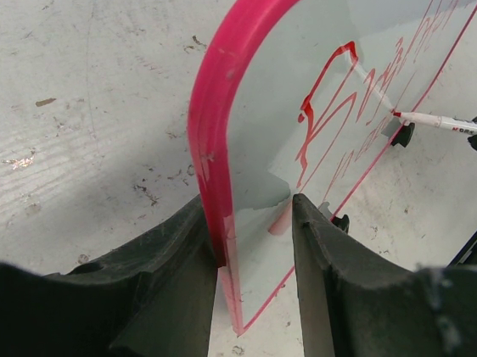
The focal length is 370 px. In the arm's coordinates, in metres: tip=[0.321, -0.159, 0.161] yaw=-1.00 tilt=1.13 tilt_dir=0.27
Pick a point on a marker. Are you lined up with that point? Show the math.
Marker: pixel (445, 123)
Where the gripper would land if lowered vertically: (154, 207)
Offset right in the picture ≈ 0.171 m
Offset up in the picture ≈ 0.061 m
Picture right, in the arm's axes = (cos(yaw), sin(yaw)) = (cos(-1.00), sin(-1.00)) = (0.540, -0.841)
Picture up, in the arm's axes = (-sin(yaw), cos(yaw)) = (0.841, 0.540)
Move = offset right * picture right + offset up * picture up = 0.171 * (0.540, -0.841) + 0.061 * (0.841, 0.540) = (0.144, -0.111) m
Target = tip + move = (0.321, -0.159) + (0.144, -0.111) = (0.465, -0.270) m
Length of the move = sqrt(0.144^2 + (-0.111)^2) = 0.182 m
Lined up (within 0.02 m)? 0.182 >= 0.02, so no
